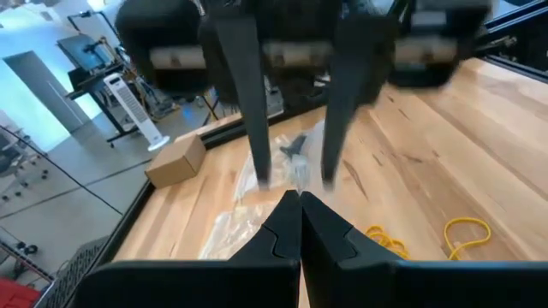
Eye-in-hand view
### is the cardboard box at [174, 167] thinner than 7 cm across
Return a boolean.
False

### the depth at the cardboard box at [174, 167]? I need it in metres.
0.592 m

